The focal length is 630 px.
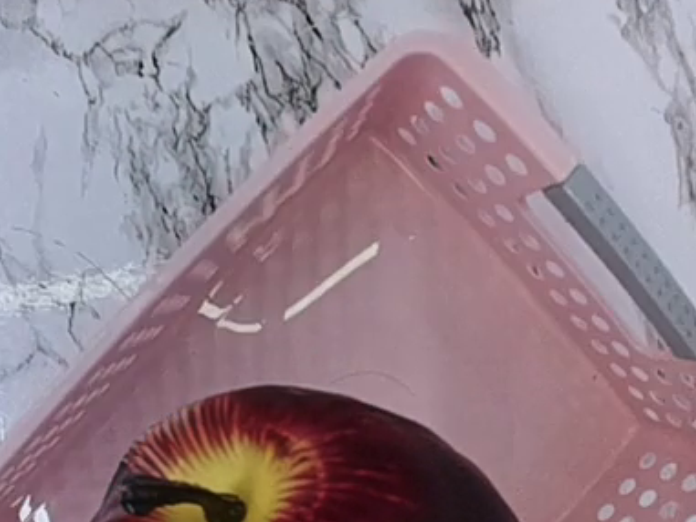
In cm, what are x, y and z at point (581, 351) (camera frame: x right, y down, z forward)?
(10.5, 3.9, 26.7)

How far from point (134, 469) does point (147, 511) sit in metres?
0.01

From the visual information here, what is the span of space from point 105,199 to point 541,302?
7.37 inches

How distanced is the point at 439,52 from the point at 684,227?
0.598 ft

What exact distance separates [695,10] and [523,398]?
228 millimetres

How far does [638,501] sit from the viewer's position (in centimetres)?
23.9

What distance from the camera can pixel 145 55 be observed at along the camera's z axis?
243 mm

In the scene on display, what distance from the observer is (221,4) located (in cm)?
24.9

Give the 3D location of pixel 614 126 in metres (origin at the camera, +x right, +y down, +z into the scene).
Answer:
(0.128, -0.064, 0.279)

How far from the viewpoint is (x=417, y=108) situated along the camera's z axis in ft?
0.70

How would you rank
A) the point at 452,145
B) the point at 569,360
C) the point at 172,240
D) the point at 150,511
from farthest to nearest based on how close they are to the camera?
the point at 569,360 → the point at 172,240 → the point at 452,145 → the point at 150,511

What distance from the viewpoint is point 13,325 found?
0.23 meters

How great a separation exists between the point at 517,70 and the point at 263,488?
0.793 ft

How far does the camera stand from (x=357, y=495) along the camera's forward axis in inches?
3.00

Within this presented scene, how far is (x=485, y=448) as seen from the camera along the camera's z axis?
0.26 meters

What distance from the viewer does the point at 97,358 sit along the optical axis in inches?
6.25

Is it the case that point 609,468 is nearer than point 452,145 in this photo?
No

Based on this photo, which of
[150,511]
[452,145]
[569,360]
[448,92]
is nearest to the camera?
[150,511]

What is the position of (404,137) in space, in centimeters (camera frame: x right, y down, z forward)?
(2.2, -4.7, 24.0)

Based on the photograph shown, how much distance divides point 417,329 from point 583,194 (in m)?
0.10

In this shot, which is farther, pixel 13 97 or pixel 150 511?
pixel 13 97

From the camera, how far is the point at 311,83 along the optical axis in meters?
0.26

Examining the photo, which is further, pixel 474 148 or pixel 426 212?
pixel 426 212
